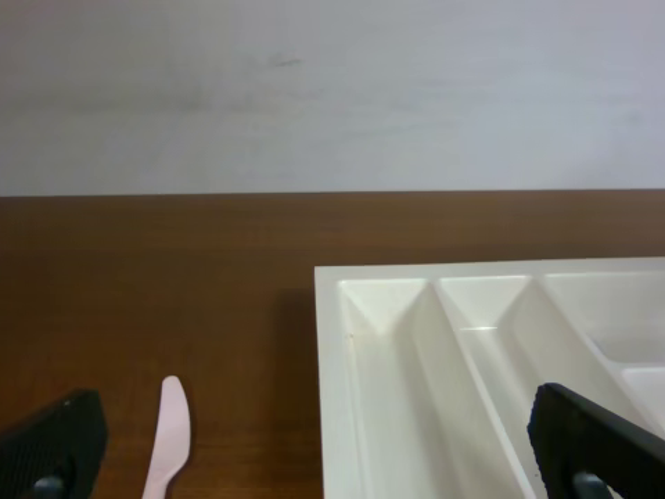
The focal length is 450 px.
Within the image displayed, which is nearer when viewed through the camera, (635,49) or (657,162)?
(635,49)

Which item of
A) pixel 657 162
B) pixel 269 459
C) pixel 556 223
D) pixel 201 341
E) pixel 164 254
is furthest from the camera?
pixel 657 162

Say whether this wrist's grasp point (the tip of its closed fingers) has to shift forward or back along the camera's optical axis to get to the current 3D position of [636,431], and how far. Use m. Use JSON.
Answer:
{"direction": "back", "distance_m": 0.024}

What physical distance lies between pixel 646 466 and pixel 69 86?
64.8 centimetres

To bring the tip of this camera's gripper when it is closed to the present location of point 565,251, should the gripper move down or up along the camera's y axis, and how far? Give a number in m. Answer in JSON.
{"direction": "up", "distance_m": 0.032}

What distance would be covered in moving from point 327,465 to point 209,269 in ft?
0.934

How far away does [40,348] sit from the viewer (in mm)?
355

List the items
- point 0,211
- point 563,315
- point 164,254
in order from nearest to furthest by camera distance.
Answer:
1. point 563,315
2. point 164,254
3. point 0,211

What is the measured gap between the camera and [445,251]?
19.11 inches

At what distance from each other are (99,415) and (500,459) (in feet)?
0.658

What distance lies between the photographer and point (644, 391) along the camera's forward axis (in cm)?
28.0

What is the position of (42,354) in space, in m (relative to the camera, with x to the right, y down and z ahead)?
(-0.232, 0.083, 0.351)

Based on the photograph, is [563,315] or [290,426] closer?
[290,426]

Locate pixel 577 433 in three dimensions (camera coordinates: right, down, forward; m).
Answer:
(0.043, 0.033, 0.080)

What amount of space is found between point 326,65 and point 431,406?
1.337 feet

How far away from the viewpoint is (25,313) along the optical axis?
15.50 inches

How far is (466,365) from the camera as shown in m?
0.278

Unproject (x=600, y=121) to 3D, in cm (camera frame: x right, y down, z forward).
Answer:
(34.5, -16.5, 58.3)

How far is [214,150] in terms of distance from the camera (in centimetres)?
58.6

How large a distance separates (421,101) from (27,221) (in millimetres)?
516

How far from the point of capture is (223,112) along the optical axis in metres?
0.563

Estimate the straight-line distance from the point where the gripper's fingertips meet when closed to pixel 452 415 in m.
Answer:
0.222

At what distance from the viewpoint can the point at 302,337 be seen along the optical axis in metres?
0.369

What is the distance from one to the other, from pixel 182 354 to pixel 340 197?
32.5 cm

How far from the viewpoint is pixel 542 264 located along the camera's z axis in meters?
0.376

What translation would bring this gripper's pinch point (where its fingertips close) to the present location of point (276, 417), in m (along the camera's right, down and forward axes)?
(-0.034, 0.079, 0.204)

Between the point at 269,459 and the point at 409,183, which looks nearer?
the point at 269,459
